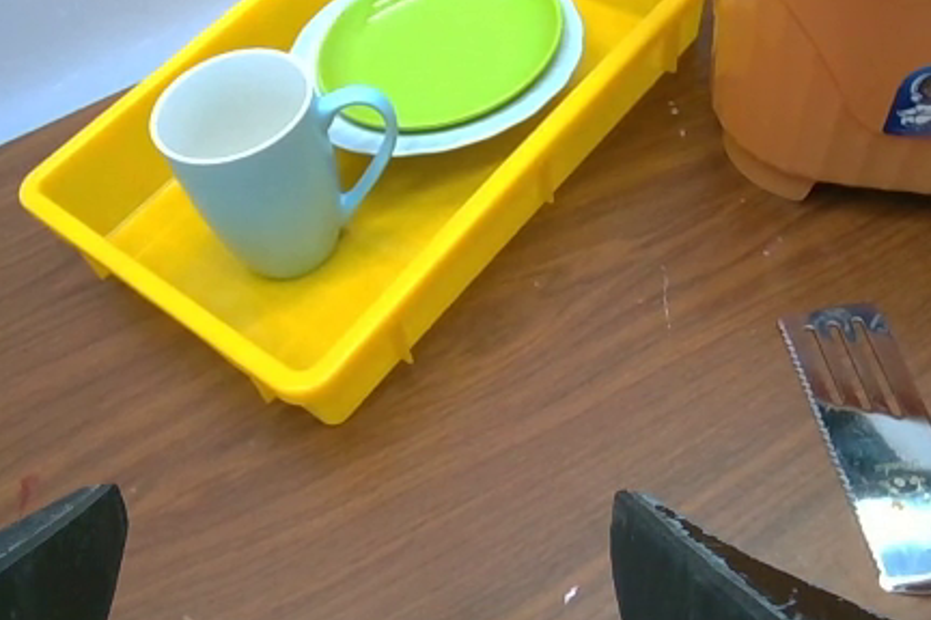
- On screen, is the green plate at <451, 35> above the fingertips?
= yes
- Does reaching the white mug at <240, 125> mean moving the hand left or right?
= left
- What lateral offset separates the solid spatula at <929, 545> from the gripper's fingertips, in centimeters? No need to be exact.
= right: 22
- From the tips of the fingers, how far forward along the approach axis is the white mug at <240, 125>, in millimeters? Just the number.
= 299
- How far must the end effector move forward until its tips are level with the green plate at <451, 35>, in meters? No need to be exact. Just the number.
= 0.41
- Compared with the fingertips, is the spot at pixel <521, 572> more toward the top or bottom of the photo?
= bottom
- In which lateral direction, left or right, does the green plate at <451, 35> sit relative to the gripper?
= right
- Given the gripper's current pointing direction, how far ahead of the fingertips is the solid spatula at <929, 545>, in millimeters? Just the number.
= 91
